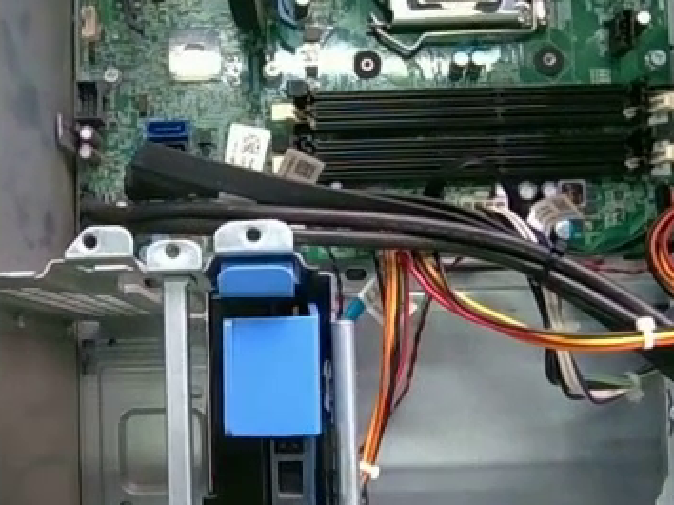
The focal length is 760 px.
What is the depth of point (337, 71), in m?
0.308
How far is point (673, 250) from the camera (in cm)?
28.8
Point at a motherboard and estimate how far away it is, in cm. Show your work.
Pixel: (452, 37)
Opposite edges: (77, 63), (669, 63)
Apparent size = 669 − 77 = 592 px
Physical size ≈ 24.2 cm
Depth = focal length × physical size / apparent size = 760 × 24.2 / 592 = 31.1 cm
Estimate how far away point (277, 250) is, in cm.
16.4
